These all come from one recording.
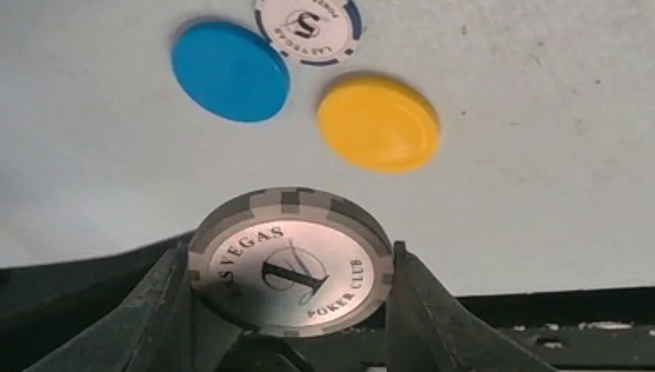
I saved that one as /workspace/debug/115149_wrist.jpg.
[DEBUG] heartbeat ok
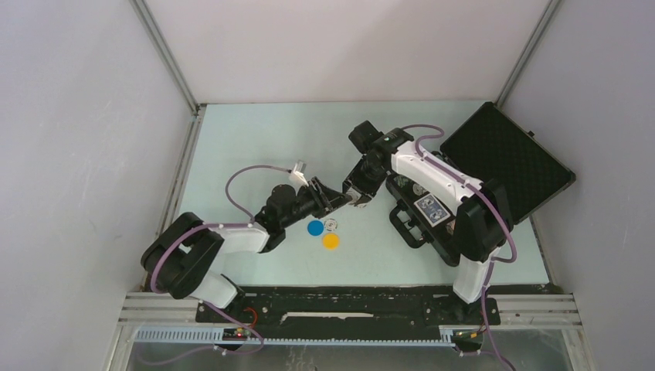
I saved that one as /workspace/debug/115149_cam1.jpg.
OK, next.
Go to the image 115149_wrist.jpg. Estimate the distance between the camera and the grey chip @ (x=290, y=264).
13.4 cm
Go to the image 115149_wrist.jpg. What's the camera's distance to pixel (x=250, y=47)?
27.5 cm
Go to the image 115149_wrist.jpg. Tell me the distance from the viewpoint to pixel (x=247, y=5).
26.6 cm
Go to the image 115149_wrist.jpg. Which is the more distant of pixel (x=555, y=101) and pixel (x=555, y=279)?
pixel (x=555, y=279)
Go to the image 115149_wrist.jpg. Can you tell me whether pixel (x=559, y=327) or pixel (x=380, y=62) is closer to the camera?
pixel (x=380, y=62)
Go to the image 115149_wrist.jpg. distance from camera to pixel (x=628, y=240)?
30.8 cm
